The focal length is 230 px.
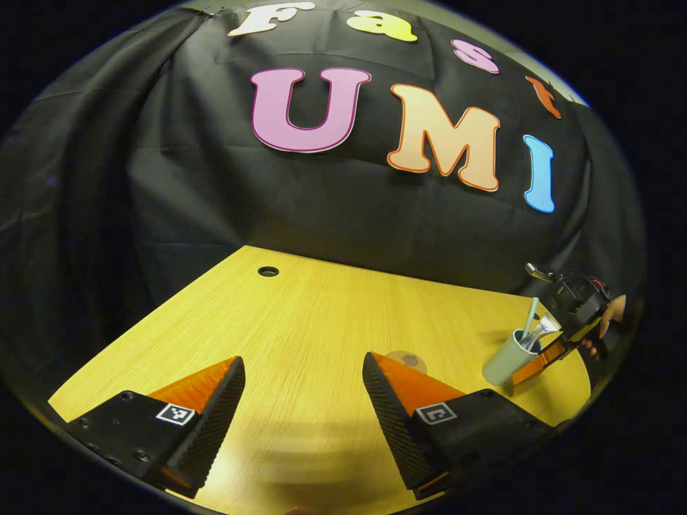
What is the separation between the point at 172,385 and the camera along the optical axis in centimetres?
7.4

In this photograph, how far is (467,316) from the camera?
0.489 metres

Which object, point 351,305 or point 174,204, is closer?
point 351,305

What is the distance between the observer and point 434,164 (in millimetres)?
515

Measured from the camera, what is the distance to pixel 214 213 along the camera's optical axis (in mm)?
562

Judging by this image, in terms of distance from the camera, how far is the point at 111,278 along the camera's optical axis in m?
0.449

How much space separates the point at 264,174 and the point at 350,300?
0.411 meters

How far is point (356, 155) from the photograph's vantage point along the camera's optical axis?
510 millimetres

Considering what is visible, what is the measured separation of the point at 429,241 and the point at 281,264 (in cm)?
41.0

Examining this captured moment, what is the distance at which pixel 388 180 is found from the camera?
0.539 meters

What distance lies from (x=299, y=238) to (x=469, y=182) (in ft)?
1.675

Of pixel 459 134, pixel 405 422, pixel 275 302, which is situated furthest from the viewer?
pixel 459 134

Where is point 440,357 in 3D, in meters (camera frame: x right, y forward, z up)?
(0.179, 0.344, -0.195)

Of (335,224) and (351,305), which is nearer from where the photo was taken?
(351,305)

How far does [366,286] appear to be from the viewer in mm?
561

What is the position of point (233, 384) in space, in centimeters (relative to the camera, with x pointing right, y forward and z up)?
(-5.8, 9.9, -8.2)

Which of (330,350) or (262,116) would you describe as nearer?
(330,350)

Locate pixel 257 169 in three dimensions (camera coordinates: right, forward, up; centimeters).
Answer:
(-21.2, 52.0, 26.2)

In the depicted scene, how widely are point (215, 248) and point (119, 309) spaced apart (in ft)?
1.542

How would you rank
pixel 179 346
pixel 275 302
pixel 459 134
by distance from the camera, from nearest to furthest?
pixel 179 346 < pixel 275 302 < pixel 459 134

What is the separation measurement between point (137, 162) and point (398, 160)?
2.543 ft

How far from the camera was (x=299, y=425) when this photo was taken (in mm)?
189

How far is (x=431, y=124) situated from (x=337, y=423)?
0.700 m
